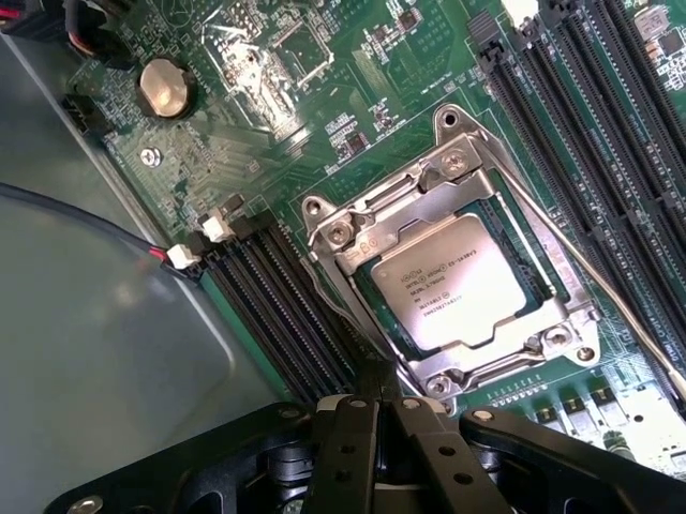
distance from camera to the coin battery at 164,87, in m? 0.154 m
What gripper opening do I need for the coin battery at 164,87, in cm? 2.2 cm
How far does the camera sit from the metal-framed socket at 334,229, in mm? 153 mm
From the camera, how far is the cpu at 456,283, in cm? 14.6 cm
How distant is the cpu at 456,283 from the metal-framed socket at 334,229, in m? 0.047 m
